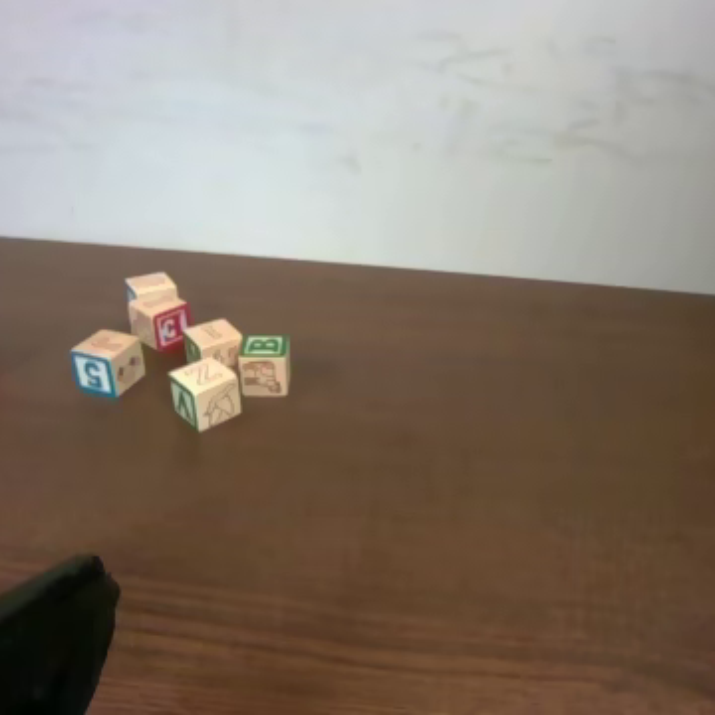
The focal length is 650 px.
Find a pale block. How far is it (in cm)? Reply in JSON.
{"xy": [201, 380], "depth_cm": 38.5}
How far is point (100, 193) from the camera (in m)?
0.601
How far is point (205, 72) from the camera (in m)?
0.543
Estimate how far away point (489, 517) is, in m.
0.345
